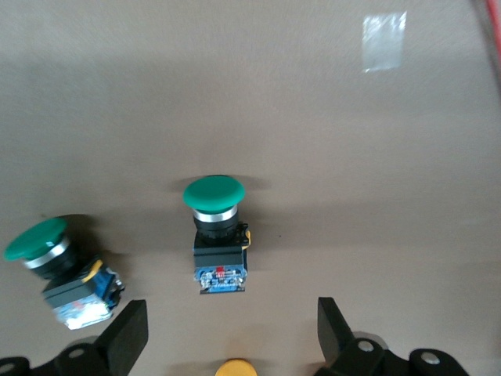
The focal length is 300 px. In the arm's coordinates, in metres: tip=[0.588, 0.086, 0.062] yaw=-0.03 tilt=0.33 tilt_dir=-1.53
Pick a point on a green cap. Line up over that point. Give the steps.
Green cap: at (37, 240)
Spot straight below the gripper: (235, 260)
Error right in the image ≈ -0.128 m
Error up in the image ≈ 0.017 m
Image right, in the arm's axes = (cos(yaw), sin(yaw)) = (cos(-0.03), sin(-0.03)) = (1.000, -0.030)
Image up, in the arm's axes = (-sin(yaw), cos(yaw)) = (0.030, 1.000)
Move = error right × image right + error up × image up = -0.128 × (1.000, -0.030) + 0.017 × (0.030, 1.000) = (-0.127, 0.021) m
Goal = tip + move = (0.588, 0.086) + (-0.127, 0.021) = (0.461, 0.107) m
Length of the move = √((-0.127)² + 0.021²) = 0.129 m
Lined up before the move (within 0.02 m)? 0.129 ≥ 0.02, so no
